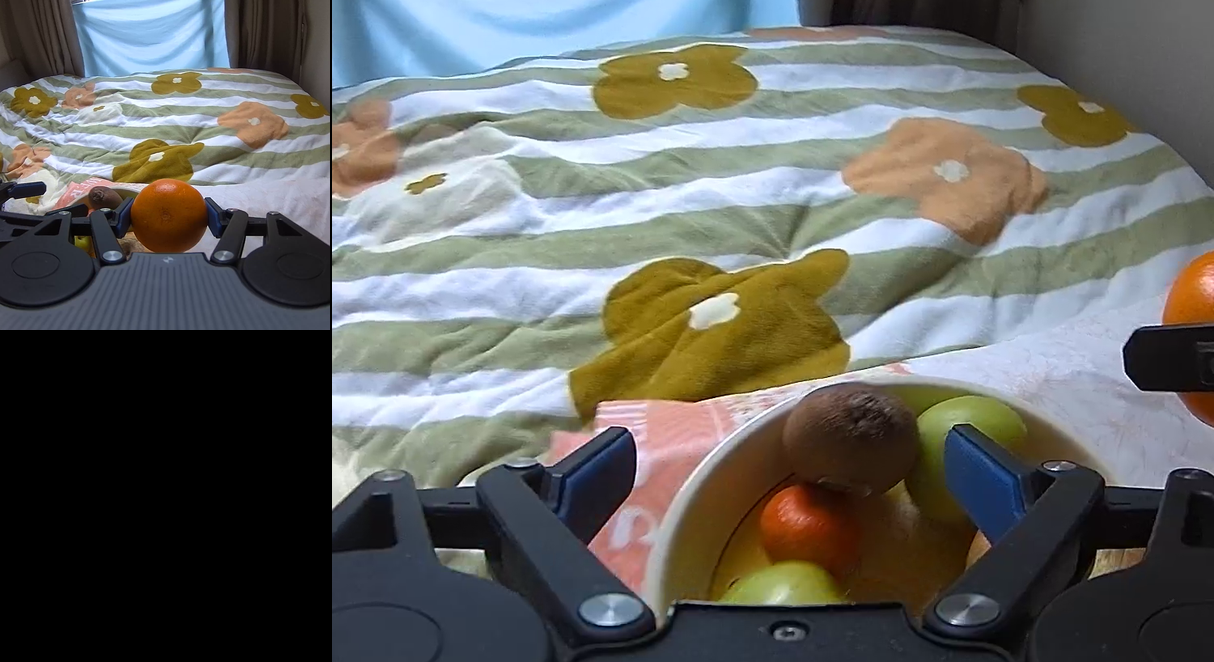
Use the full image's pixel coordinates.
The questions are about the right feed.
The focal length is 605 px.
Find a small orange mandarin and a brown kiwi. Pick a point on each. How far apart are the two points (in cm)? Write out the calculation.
Small orange mandarin: at (807, 526), depth ≈ 20.8 cm
Brown kiwi: at (851, 437), depth ≈ 20.2 cm
Gap in the image plane ≈ 3.8 cm
Depth gap = 20.8 - 20.2 = 0.6 cm
Distance = sqrt(gap in the image plane^2 + depth gap^2) = sqrt(3.8^2 + 0.6^2) = 3.8 cm
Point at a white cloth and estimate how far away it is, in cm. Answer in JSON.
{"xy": [1085, 385], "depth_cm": 30.5}
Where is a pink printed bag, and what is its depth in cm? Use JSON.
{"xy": [681, 442], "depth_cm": 26.7}
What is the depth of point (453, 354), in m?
0.55
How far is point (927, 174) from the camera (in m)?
0.80
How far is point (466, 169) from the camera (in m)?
0.74
